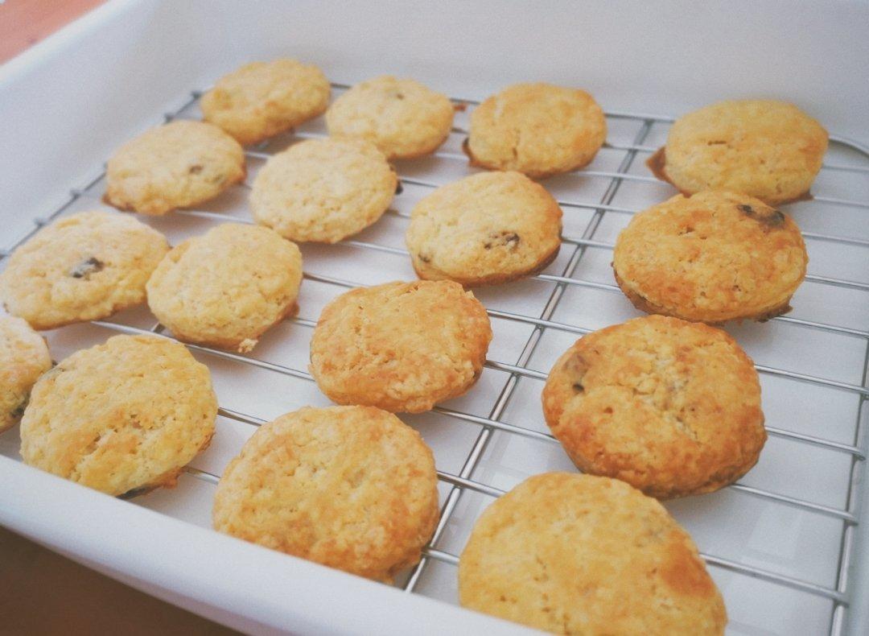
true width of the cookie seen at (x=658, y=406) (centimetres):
6
